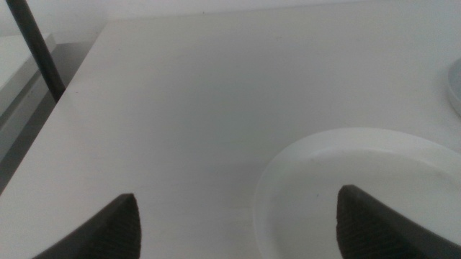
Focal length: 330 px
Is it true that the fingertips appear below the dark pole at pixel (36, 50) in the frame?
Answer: Yes
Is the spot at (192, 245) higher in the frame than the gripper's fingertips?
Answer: No
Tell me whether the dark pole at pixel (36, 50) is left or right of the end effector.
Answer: Left
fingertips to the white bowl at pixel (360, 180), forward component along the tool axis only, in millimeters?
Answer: 143 millimeters
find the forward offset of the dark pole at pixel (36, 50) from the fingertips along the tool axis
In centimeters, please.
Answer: 28.3 centimeters
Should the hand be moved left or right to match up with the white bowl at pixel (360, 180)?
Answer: Right
